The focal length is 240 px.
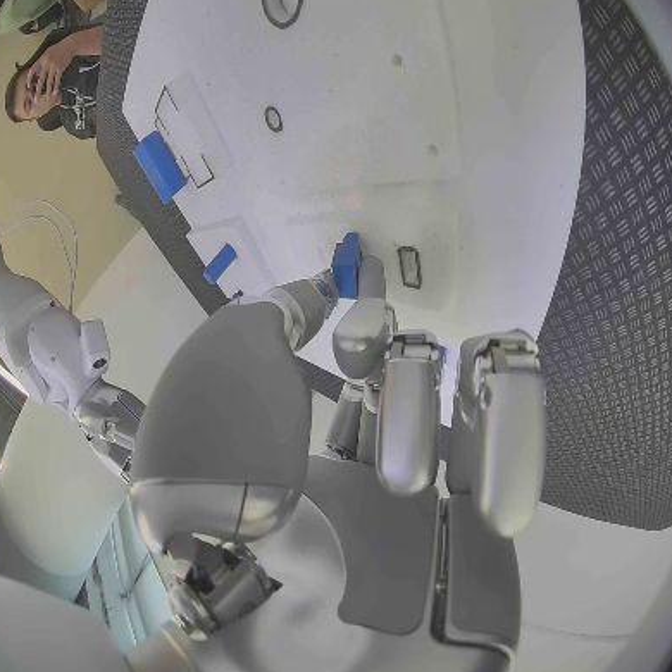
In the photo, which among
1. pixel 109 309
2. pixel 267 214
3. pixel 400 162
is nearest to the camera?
pixel 400 162

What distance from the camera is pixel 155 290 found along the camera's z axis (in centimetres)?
114.5

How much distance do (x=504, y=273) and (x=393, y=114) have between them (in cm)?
7.9

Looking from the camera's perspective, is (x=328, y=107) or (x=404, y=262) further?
(x=404, y=262)

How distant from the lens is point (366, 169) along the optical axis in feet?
0.324

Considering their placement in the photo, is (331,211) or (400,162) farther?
(331,211)

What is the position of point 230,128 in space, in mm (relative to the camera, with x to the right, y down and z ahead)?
(-70, -112, 124)

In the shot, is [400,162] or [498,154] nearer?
[498,154]

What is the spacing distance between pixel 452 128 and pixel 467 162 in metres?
0.015

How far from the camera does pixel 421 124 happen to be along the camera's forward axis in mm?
73

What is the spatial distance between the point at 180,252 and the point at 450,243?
1.598 feet

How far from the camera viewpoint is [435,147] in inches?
2.99

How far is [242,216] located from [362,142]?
0.143 m

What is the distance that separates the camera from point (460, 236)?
4.01 inches

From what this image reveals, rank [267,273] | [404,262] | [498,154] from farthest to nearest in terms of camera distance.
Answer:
[267,273]
[404,262]
[498,154]

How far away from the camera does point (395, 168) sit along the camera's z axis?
0.298 ft

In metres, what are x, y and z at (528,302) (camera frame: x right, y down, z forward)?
(0.101, -0.013, 0.101)

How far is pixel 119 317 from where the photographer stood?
0.978 m

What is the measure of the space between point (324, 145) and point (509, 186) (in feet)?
0.277

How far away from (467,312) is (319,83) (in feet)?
0.413

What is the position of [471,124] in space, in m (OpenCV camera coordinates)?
(0.052, -0.062, 0.066)

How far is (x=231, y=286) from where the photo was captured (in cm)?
29.3

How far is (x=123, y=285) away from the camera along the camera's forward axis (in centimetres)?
99.1
